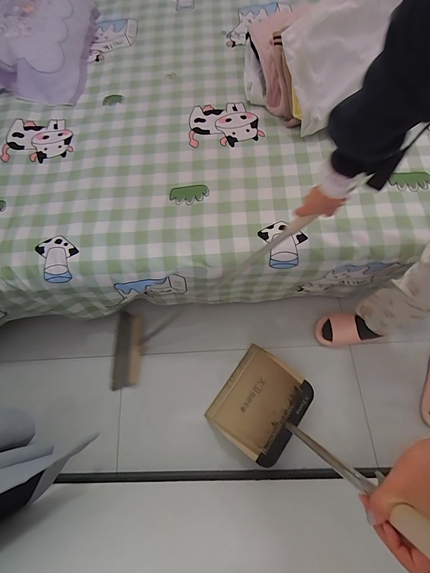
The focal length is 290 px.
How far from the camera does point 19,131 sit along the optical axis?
2.913 feet

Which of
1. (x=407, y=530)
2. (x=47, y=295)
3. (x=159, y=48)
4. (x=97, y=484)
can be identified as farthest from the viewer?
(x=159, y=48)

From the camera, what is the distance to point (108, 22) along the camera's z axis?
1065 mm

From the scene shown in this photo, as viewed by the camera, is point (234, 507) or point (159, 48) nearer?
point (234, 507)

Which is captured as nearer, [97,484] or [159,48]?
[97,484]

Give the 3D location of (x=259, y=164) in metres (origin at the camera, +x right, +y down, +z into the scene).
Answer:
(0.133, -0.369, 0.861)

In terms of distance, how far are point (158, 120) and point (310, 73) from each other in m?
0.47

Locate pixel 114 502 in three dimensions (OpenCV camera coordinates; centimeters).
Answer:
(-26.3, 55.4, 80.2)

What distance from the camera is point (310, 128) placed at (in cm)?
82.8

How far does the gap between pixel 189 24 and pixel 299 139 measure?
71.5 cm

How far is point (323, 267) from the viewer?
2.623ft

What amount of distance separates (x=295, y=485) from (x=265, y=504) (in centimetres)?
13.9

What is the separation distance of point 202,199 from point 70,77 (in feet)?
2.22

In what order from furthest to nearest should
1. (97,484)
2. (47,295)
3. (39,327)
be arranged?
(39,327)
(97,484)
(47,295)

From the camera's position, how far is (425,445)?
34.4 centimetres

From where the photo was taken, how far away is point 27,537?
61.1cm

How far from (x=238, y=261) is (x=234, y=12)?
1102mm

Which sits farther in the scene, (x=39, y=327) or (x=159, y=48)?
(x=39, y=327)

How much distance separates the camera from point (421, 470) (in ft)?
1.10

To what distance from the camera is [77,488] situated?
2.885 ft

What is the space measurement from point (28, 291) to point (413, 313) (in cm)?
102.6

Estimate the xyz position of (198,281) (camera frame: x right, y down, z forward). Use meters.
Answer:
(-0.046, -0.017, 0.831)

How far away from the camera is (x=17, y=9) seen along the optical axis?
2.963ft
